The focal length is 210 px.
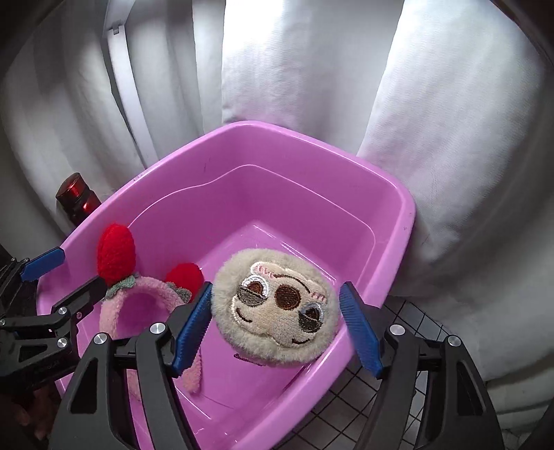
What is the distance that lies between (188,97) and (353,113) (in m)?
0.329

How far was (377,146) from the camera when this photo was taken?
0.181m

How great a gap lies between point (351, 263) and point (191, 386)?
0.277m

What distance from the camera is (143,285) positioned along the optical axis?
0.651 feet

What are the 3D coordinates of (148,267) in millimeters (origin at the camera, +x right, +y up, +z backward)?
(-177, -47, -249)

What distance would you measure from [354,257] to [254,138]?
0.674 ft

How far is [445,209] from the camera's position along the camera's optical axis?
14.5cm

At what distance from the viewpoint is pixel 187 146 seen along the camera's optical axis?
0.227 meters

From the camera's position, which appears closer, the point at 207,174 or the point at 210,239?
the point at 207,174

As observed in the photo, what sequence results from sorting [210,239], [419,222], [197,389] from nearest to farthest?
[419,222] < [197,389] < [210,239]

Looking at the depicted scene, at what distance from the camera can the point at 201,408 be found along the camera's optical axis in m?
0.196

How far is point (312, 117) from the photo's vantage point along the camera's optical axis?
240 mm

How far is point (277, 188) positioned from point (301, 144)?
8.2 cm

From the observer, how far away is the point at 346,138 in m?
0.257

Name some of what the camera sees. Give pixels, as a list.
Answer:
- white tabletop (419, 396)

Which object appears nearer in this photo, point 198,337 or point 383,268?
point 198,337

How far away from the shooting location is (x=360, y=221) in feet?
0.774

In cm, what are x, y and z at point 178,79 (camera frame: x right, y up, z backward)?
(-19.0, 29.3, -29.4)
